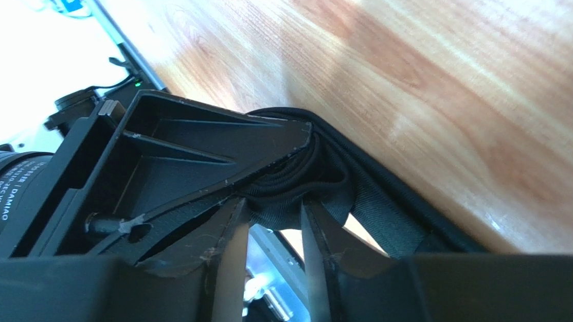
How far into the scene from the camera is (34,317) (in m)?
0.030

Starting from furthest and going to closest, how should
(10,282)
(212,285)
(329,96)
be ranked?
(329,96) → (212,285) → (10,282)

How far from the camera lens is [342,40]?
4.21 inches

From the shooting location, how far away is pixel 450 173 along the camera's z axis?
0.100 metres

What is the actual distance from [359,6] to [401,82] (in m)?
0.024

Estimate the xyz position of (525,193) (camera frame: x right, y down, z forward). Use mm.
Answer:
(59, 8, 83)

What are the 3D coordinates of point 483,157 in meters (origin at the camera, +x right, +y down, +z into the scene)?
(0.051, -0.001, 0.087)

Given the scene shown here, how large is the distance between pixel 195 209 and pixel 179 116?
49 millimetres

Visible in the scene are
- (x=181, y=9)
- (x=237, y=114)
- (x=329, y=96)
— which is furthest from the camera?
(x=181, y=9)

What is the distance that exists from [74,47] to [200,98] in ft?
1.244

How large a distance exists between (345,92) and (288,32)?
34 mm

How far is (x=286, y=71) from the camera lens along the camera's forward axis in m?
0.148

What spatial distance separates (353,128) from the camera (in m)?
0.129

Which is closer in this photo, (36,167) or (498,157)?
(498,157)

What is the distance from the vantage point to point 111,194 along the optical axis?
134 mm

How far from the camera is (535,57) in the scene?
64 mm

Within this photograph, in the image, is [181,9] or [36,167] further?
[181,9]

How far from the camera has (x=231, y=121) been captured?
0.152 m

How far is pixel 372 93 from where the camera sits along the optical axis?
0.109m

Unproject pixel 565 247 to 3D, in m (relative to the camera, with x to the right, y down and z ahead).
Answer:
(0.068, 0.021, 0.082)

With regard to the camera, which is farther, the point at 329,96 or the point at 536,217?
the point at 329,96

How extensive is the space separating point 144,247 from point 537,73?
0.433 ft

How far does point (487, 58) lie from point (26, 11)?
2.084 feet
